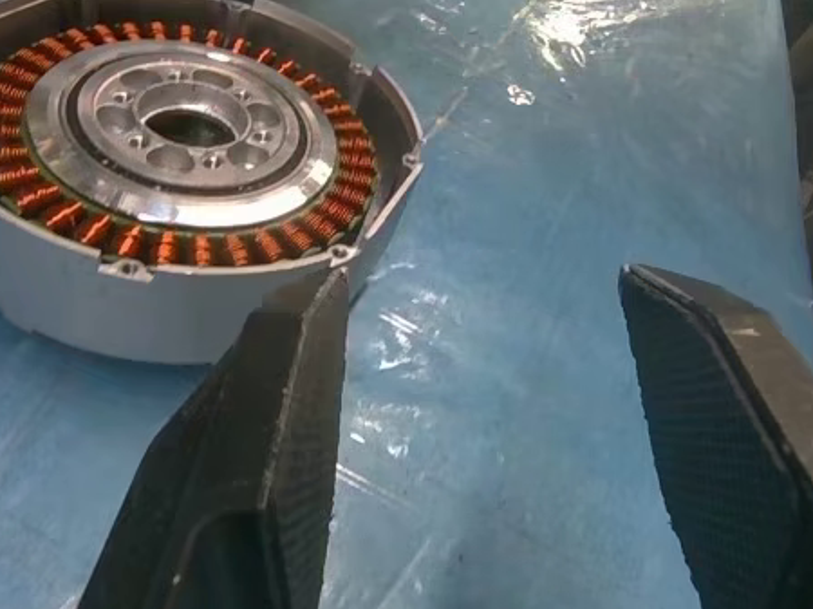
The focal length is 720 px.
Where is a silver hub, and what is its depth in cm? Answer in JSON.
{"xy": [179, 134], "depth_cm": 14.5}
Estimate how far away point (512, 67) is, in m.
0.26
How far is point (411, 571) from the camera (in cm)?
12.1
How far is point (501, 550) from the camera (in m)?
0.13
